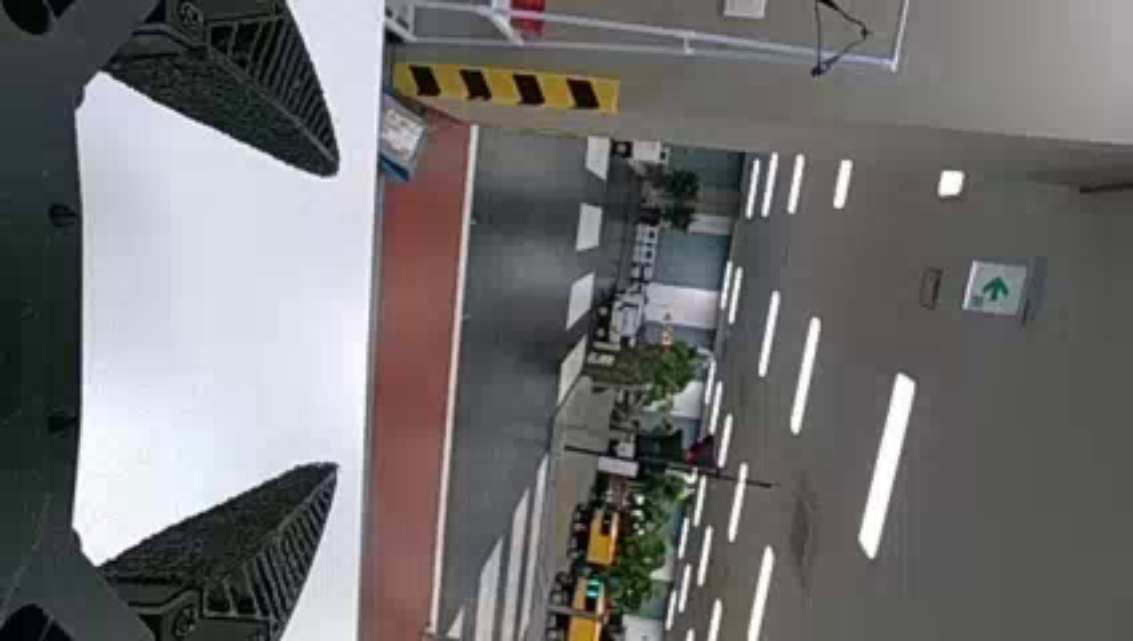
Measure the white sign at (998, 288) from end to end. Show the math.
Real size ≈ 22.3 cm
Endpoints: (969, 284), (1021, 292)
Size in pixels = √((1021 - 969)² + (292 - 284)²) = 53 px
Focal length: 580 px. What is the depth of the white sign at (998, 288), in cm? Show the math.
Depth = focal length · real size / size in pixels = 580 · 22.3 / 53 = 244.0 cm
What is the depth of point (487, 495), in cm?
427.3
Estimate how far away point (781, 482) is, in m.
6.51
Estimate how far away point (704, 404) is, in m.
12.44
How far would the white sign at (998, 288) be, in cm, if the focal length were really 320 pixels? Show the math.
Depth = focal length · real size / size in pixels = 320 · 22.3 / 53 = 134.6 cm
